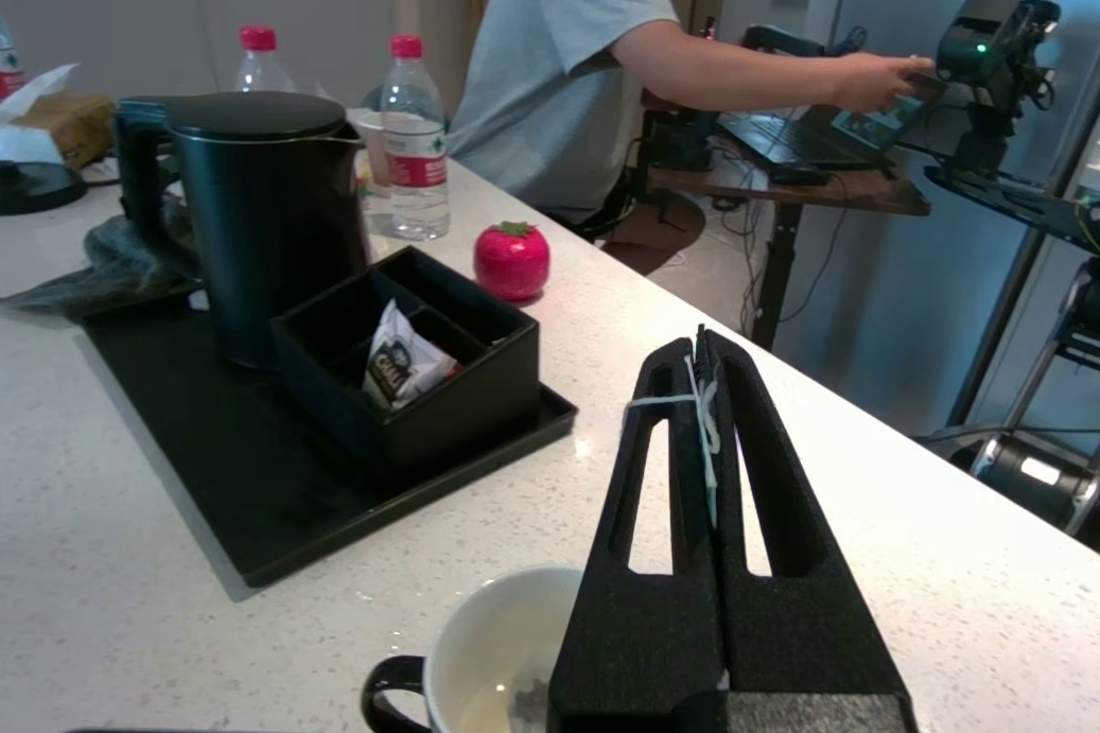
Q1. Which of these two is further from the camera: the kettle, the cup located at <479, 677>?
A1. The kettle.

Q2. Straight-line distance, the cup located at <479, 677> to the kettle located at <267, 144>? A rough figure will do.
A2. 381 mm.

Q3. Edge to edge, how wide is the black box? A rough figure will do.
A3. 161 mm.

